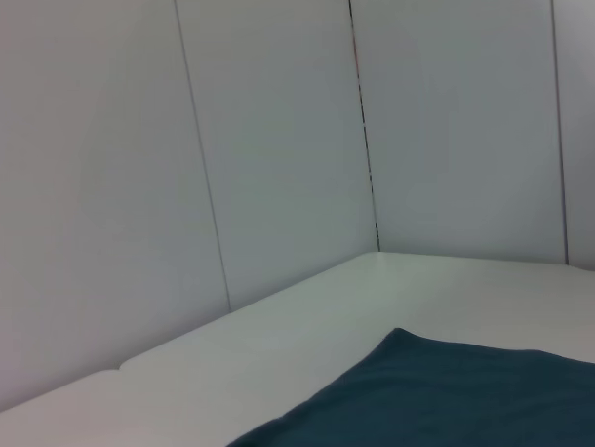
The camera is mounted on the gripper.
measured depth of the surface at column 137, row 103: 85.0 cm
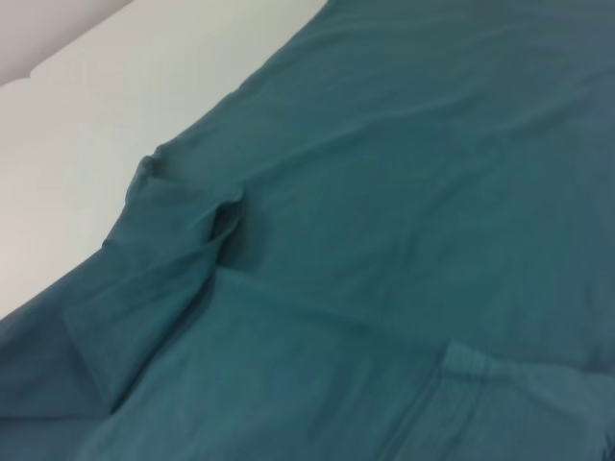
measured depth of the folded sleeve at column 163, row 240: 41.8 cm
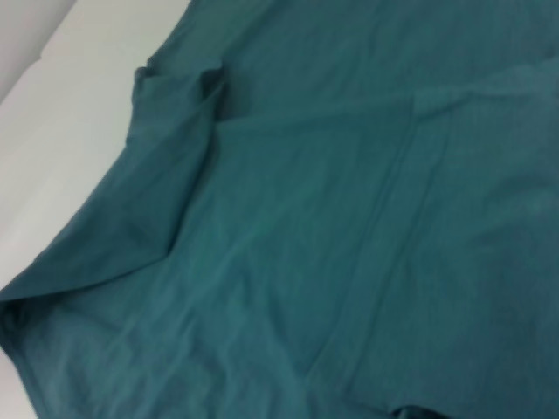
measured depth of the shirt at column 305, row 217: 32.7 cm
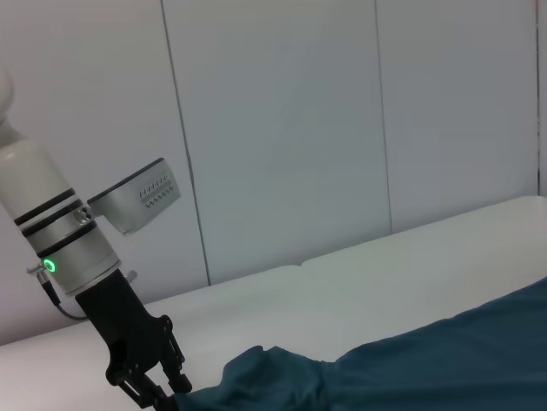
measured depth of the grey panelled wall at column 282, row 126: 92.0 cm
